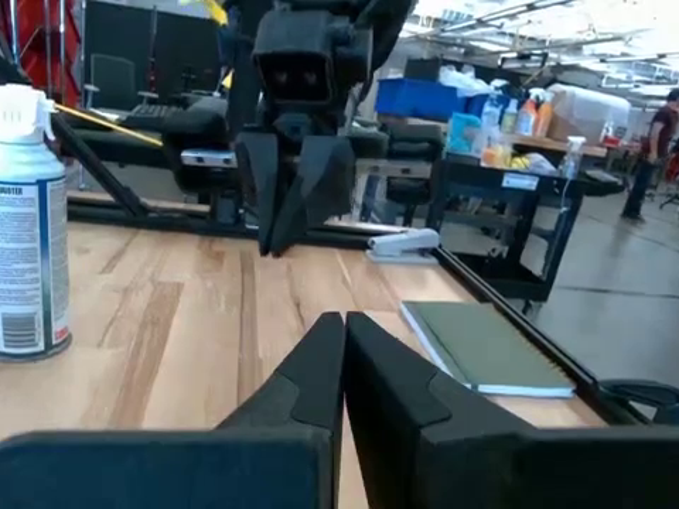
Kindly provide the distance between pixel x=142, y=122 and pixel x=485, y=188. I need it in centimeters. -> 183.5 centimeters
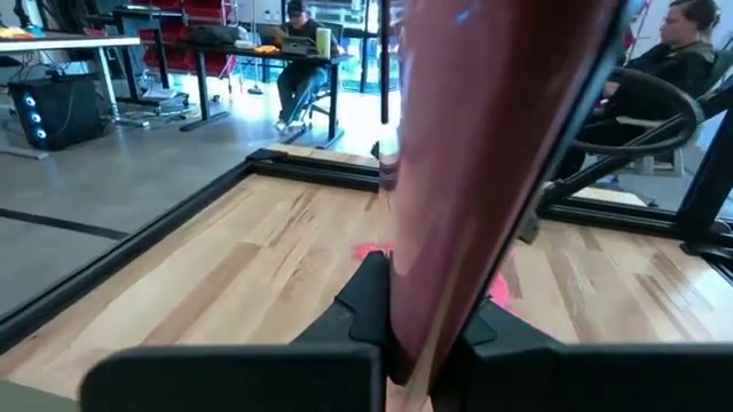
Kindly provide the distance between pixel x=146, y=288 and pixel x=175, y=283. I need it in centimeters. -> 2.9 centimeters
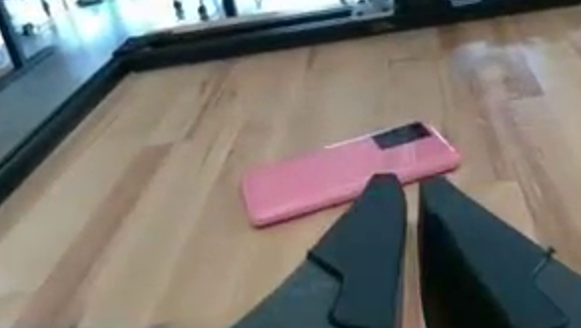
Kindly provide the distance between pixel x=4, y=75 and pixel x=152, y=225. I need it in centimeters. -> 421.0 centimeters
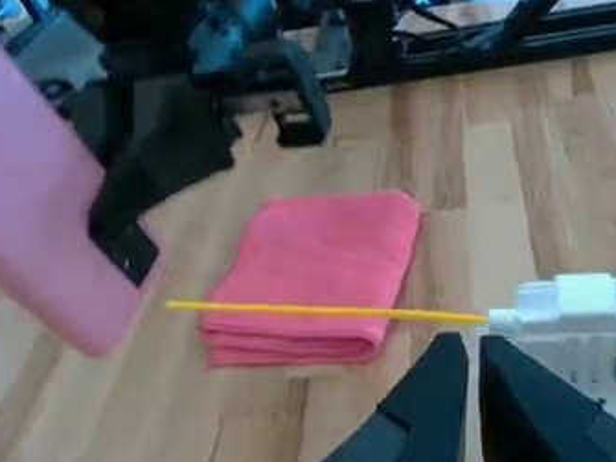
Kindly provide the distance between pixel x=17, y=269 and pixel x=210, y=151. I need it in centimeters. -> 10.8 centimeters
